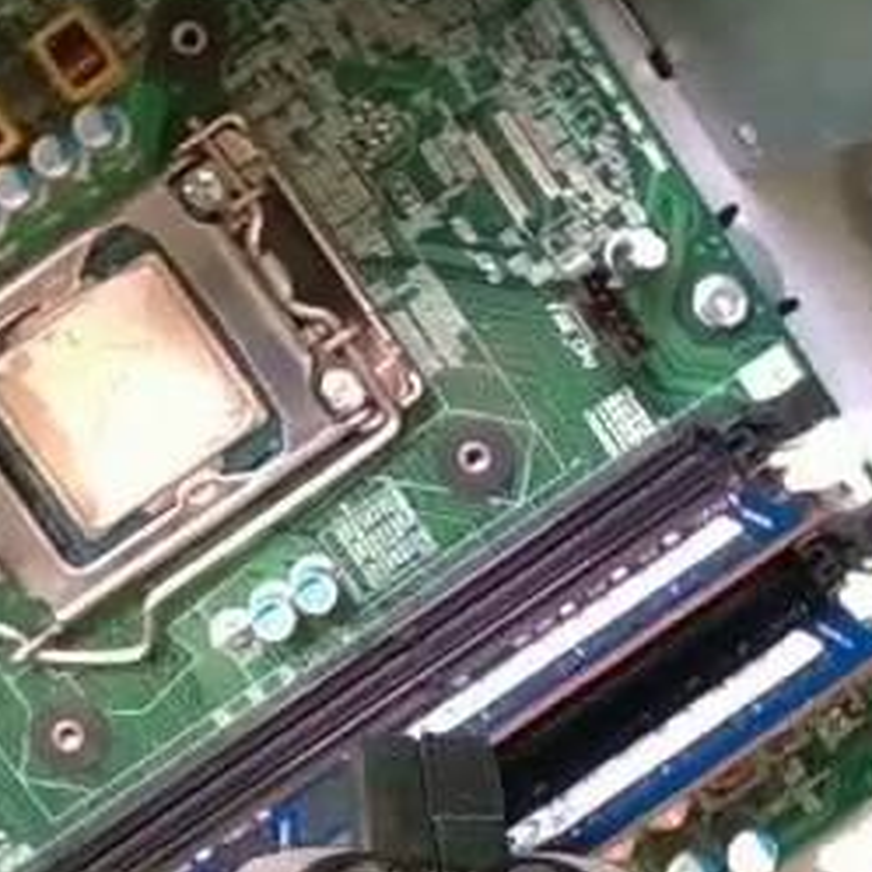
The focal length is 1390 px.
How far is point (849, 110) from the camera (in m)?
0.17
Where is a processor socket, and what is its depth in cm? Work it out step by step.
Pixel: (187, 369)
Edges: (37, 267), (244, 540)
Apparent size = sqrt((244 - 37)^2 + (540 - 267)^2) = 343 px
True size: about 5.1 cm
Depth = focal length * true size / apparent size = 1390 * 5.1 / 343 = 20.7 cm
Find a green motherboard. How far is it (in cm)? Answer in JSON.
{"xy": [47, 218], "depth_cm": 20.3}
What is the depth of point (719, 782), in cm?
20.7
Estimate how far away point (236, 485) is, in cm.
20.4
